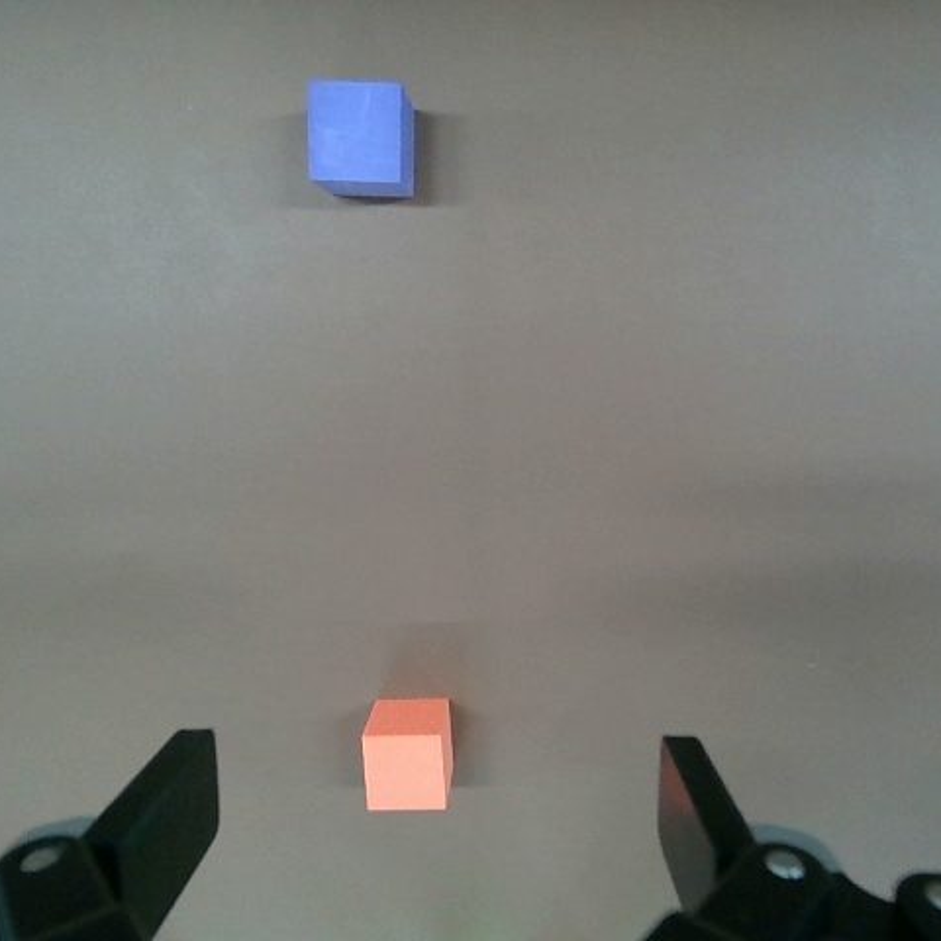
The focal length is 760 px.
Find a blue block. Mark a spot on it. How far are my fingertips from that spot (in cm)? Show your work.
Where the fingertips would meet: pixel (445, 749), depth ≈ 16.4 cm
Blue block: pixel (361, 122), depth ≈ 47.9 cm
Forward = object depth - fingertip depth = 47.9 - 16.4 = 31.5 cm
Right of the fingertips ≈ -7.4 cm
Down from the fingertips ≈ -28.3 cm
Straight-line distance = √(forward² + right² + down²) = √(31.5² + (-7.4)² + (-28.3)²) = 43.0 cm
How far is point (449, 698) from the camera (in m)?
0.624
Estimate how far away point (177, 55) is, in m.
0.528
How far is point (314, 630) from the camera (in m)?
0.614
